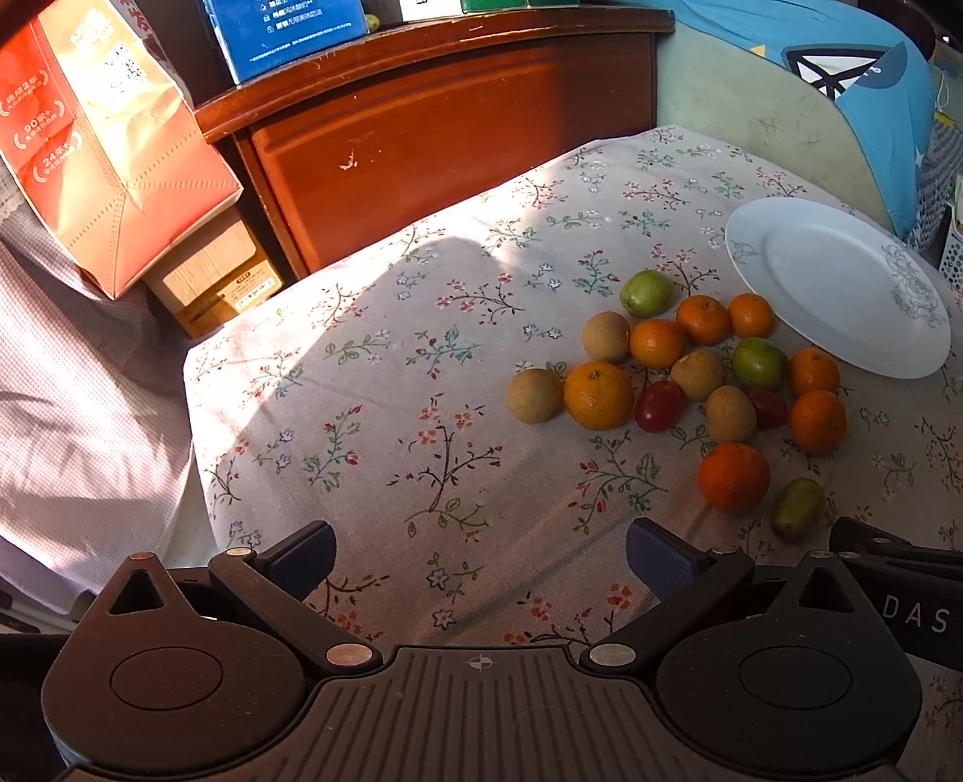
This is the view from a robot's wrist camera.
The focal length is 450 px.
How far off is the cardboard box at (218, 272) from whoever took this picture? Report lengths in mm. It's 400 millimeters away.
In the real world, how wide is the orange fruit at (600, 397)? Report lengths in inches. roughly 1.3 inches
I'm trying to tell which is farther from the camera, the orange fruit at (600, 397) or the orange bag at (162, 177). Probably the orange bag.
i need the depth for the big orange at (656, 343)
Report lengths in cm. It's about 21.7 centimeters away.
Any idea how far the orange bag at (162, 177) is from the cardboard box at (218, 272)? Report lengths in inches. My estimate is 5.6 inches.
